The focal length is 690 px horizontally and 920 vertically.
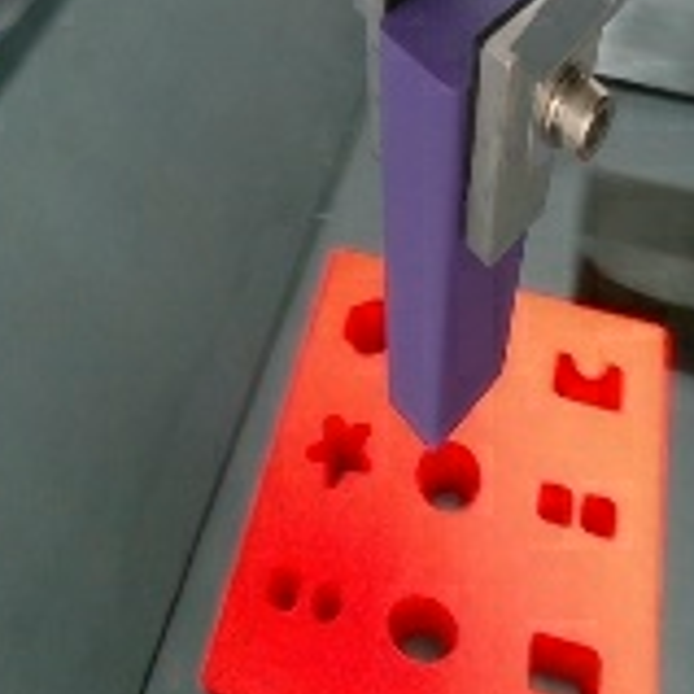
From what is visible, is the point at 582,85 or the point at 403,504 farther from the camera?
the point at 403,504

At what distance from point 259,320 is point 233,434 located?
67 mm

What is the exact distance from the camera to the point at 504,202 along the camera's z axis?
12.2cm

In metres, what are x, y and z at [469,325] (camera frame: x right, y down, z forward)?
(0.031, -0.004, 0.169)

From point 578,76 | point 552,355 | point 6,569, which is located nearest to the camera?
point 578,76

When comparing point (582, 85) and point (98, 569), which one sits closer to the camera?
point (582, 85)

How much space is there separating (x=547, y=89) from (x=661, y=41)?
0.57 metres

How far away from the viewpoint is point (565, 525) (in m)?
0.40

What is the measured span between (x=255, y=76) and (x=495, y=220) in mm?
449

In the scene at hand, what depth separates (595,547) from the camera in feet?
1.23

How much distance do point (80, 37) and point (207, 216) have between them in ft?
0.38

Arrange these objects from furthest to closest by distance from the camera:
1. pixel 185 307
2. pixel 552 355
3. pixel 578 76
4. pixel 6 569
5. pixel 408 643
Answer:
pixel 185 307 → pixel 552 355 → pixel 408 643 → pixel 6 569 → pixel 578 76

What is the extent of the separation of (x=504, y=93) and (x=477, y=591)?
0.30 metres

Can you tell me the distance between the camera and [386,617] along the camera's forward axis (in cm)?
37.1

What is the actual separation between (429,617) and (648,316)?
0.21m

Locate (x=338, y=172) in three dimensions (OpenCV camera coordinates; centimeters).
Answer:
(-0.7, -11.3, 59.0)

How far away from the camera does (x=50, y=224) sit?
418mm

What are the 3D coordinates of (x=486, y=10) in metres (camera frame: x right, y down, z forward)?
(0.026, -0.047, 0.124)

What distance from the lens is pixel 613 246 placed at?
1.704 ft

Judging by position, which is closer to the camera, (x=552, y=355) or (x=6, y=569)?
(x=6, y=569)

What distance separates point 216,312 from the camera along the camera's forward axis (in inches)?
19.04

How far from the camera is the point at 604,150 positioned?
1.882ft

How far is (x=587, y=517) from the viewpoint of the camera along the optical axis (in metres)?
0.40
